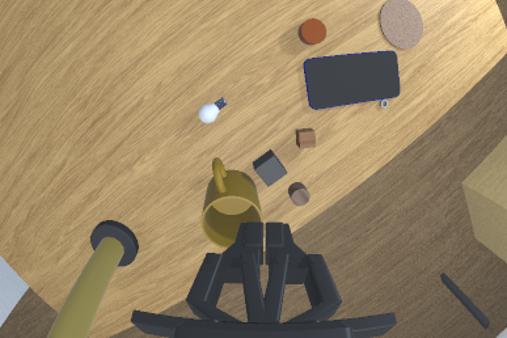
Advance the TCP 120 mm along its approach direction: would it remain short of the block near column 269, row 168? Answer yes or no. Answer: yes
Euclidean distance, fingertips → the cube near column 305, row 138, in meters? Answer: about 0.274 m
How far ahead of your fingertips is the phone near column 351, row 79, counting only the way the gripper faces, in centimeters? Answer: about 29.9 cm
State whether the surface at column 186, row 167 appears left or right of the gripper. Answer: left
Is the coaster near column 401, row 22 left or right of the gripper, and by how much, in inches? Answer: right: 8.7 in
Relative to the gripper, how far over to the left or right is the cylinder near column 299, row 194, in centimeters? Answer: right: 5.0 cm
